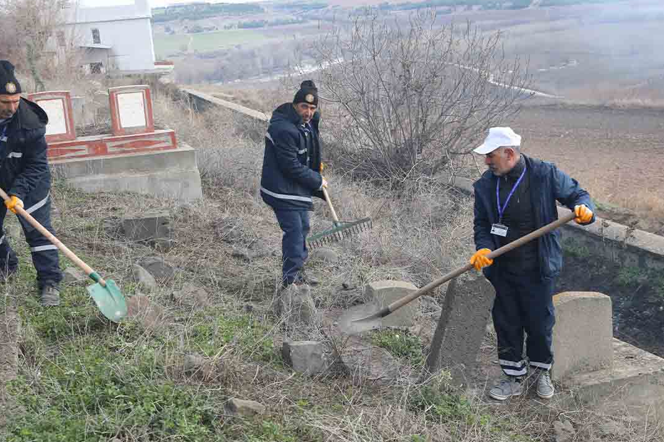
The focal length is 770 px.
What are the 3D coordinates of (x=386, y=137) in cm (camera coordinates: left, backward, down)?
(-77, -1081, -117)

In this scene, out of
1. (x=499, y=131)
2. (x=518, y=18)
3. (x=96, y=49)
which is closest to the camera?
(x=499, y=131)

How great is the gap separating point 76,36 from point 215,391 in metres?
30.7

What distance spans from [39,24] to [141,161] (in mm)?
18757

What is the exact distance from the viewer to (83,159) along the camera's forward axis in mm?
9293

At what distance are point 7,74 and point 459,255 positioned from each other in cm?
430

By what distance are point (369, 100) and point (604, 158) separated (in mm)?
7317

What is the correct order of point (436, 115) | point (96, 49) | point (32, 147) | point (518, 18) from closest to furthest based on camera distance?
1. point (32, 147)
2. point (436, 115)
3. point (96, 49)
4. point (518, 18)

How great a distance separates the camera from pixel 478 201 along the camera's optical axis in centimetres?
465

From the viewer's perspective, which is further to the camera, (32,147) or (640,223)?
(640,223)

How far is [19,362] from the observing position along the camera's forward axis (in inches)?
163

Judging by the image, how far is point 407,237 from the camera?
7.91 m

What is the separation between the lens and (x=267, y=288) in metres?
6.26

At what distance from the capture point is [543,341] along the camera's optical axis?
4580 mm

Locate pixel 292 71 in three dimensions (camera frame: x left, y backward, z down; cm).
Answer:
(67, -1308, -253)

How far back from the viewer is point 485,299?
461 centimetres

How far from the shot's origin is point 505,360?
15.4 ft

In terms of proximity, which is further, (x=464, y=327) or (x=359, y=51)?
(x=359, y=51)

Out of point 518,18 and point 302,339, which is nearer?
point 302,339

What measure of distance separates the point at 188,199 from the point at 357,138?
2.86 meters

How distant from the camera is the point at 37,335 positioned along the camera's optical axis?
4.55 meters

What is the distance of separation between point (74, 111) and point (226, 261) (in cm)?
623

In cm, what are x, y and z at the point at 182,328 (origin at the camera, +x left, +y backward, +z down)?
(91, -469, 65)
